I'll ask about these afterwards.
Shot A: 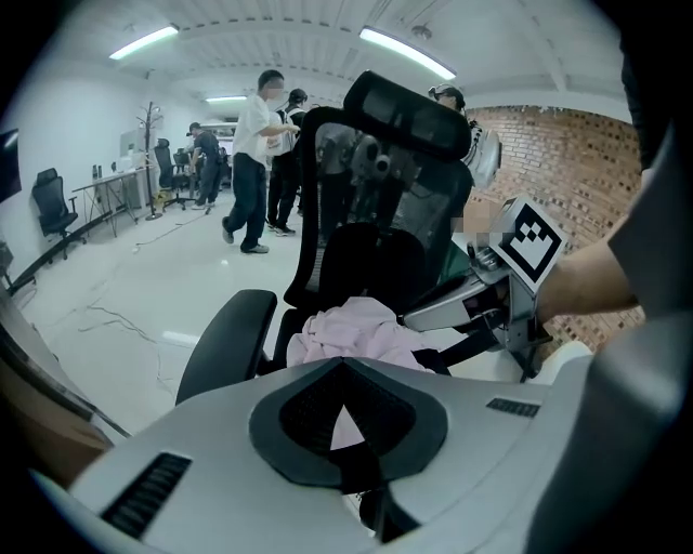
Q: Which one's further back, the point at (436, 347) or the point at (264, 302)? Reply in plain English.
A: That would be the point at (436, 347).
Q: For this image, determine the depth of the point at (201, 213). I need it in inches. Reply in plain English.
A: The camera is 78.8in from the point at (201, 213).
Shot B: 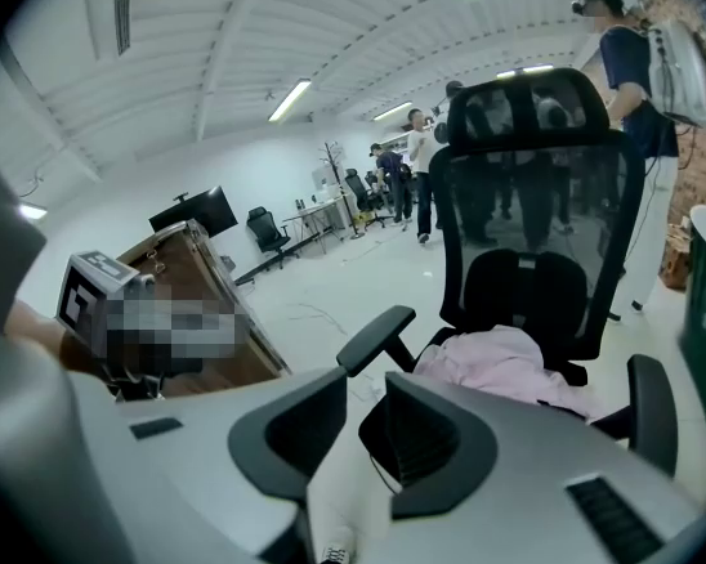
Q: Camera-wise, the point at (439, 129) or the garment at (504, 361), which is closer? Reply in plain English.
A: It looks like the garment at (504, 361) is nearer.
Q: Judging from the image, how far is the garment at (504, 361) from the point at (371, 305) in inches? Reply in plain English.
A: Around 51.6in.
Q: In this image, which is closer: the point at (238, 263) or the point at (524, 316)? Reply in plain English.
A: The point at (524, 316), I think.
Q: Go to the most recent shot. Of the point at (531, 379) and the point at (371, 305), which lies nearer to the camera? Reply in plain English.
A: The nearer one is the point at (531, 379).
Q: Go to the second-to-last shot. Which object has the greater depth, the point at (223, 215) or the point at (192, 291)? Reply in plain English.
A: Looks like the point at (223, 215).
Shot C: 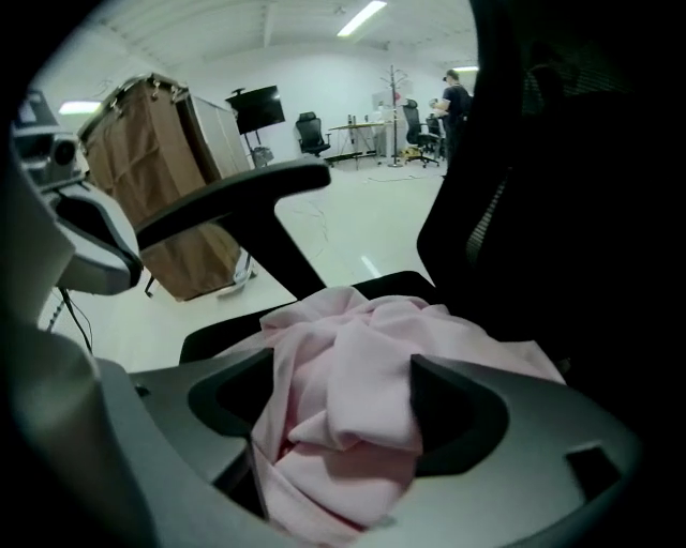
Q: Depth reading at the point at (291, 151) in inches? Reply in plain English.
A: That's 110.8in.
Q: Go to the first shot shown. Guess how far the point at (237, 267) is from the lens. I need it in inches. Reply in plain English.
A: Somewhere near 49.7in.
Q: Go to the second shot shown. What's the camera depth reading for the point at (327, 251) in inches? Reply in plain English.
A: Around 132.1in.
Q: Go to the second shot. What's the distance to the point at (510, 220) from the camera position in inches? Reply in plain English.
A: The camera is 14.5in from the point at (510, 220).
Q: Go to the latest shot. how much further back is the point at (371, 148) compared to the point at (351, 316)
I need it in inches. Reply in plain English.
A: Roughly 125.3in farther from the camera.
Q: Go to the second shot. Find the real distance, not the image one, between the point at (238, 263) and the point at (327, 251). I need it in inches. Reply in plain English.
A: Best guess: 67.8in.
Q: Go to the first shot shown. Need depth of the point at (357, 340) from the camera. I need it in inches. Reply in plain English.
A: Looks like 13.5in.
